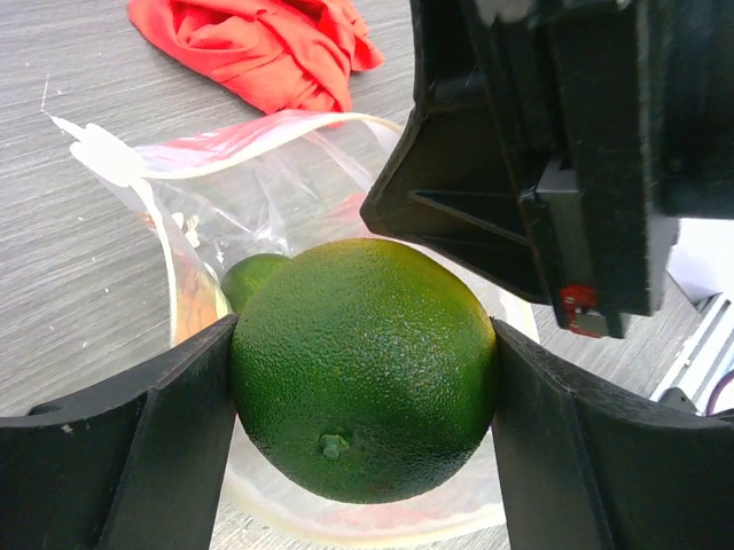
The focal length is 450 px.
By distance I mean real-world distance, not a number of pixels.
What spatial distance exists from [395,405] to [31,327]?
1.031ft

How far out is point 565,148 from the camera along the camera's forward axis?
8.2 cm

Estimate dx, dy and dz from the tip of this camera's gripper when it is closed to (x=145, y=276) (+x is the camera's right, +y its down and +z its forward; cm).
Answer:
(-17.1, -1.7, 19.8)

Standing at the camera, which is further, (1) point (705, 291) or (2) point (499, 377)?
(1) point (705, 291)

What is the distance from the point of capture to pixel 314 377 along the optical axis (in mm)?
102

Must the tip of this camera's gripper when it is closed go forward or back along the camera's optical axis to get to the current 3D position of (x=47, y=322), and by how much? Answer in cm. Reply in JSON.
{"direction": "forward", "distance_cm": 16.1}

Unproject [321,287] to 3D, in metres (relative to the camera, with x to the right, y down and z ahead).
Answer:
(-0.011, 0.002, 0.111)

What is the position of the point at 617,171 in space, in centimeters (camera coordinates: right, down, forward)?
(3.8, -1.6, 6.8)

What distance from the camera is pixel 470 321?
0.373ft

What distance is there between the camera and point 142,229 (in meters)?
0.361

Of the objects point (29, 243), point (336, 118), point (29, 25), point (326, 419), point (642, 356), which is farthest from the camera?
point (642, 356)

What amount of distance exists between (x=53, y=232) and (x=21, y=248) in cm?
2.3

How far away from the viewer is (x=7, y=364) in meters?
0.293

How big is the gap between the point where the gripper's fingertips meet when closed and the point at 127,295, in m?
0.260

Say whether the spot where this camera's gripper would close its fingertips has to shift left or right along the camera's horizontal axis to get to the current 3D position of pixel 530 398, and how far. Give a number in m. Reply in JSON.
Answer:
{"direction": "right", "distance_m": 0.038}

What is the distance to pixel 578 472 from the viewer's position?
0.077 m

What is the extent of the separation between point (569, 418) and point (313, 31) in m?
0.456

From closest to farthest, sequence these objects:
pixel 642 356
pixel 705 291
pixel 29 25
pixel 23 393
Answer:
pixel 23 393
pixel 29 25
pixel 642 356
pixel 705 291

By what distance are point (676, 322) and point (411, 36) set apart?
50.9 cm

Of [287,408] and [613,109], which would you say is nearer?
[613,109]

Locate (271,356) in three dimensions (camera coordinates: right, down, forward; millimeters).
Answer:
(-23, 19, 108)

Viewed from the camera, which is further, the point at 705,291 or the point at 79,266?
the point at 705,291

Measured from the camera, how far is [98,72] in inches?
15.75

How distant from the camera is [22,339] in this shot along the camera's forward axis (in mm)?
301

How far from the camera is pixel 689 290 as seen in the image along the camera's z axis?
662mm

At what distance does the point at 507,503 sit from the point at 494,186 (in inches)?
3.25
